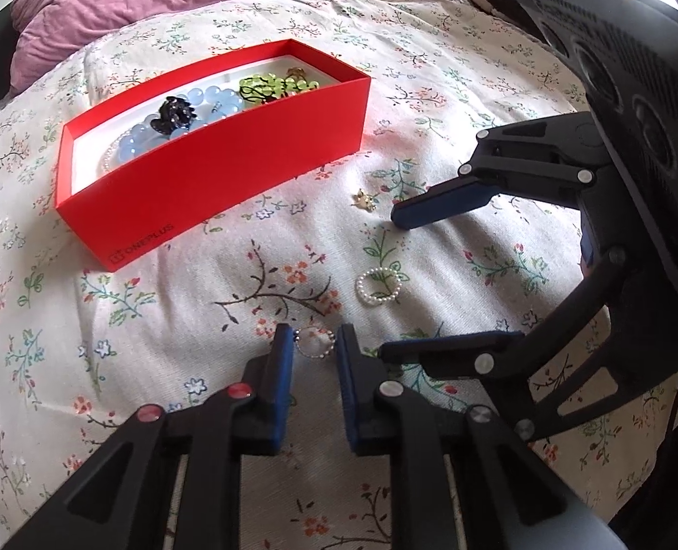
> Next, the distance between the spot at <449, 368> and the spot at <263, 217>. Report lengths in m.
about 0.114 metres
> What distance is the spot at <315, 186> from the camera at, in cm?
about 16.3 centimetres
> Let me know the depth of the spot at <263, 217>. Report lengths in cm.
about 15.0 centimetres
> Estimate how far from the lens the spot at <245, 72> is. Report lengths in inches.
about 6.5 inches
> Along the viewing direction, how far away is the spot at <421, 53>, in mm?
about 281 millimetres
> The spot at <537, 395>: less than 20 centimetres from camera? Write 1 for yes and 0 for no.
1
